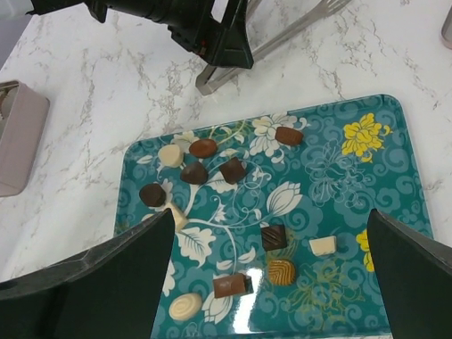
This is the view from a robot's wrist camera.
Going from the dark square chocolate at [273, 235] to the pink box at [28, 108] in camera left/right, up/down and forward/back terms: 39.6 centimeters to the left, 17.4 centimeters up and 17.0 centimeters forward.
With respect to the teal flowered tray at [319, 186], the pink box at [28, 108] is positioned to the left in the frame.
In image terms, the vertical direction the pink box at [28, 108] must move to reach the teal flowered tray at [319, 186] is down.
